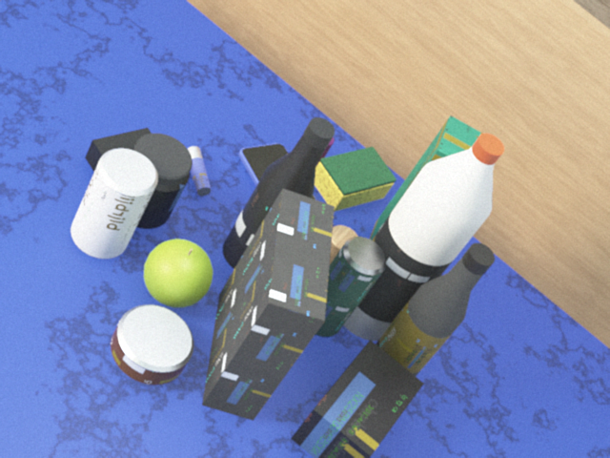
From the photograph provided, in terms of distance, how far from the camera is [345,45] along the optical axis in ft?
6.370

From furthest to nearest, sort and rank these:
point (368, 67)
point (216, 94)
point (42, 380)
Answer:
1. point (368, 67)
2. point (216, 94)
3. point (42, 380)

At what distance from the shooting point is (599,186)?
1.824 metres

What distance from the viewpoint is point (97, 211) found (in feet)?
4.582

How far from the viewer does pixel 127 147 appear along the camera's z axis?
1.529 meters

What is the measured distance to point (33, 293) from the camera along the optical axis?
1390 mm

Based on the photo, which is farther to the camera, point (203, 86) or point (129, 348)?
point (203, 86)

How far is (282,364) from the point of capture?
1.319 metres

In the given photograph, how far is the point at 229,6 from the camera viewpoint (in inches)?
79.74

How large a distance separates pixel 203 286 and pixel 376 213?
0.339m

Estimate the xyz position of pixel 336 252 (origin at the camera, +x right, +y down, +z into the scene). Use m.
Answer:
(0.037, 0.027, 1.492)

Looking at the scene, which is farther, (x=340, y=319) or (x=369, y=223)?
(x=369, y=223)

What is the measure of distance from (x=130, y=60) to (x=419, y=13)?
1.428 ft

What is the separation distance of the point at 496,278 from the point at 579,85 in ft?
0.972

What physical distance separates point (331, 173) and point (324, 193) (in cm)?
3.2

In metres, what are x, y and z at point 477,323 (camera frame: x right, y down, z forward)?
(0.218, 0.119, 1.627)

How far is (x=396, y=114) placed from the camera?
6.411 feet

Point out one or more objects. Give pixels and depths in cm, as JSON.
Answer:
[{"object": "can", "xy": [113, 203], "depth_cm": 137.9}, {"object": "battery", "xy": [199, 173], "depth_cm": 157.2}]
